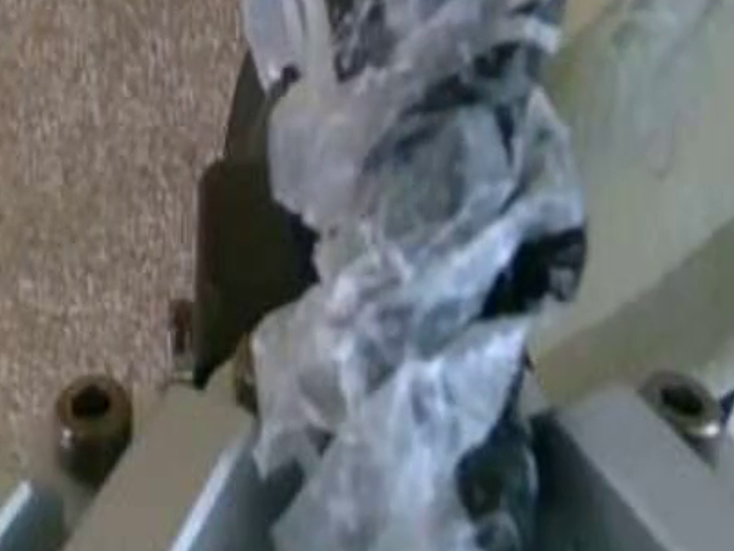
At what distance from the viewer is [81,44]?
27.8 centimetres

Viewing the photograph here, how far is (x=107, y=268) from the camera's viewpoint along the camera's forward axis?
279 millimetres

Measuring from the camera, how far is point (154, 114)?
0.929 feet

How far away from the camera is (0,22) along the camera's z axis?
27.2 cm

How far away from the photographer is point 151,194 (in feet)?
0.928

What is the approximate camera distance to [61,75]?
27.6 centimetres

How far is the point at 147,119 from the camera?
0.283 m

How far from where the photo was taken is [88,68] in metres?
0.278

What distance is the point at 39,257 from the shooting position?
0.274 metres
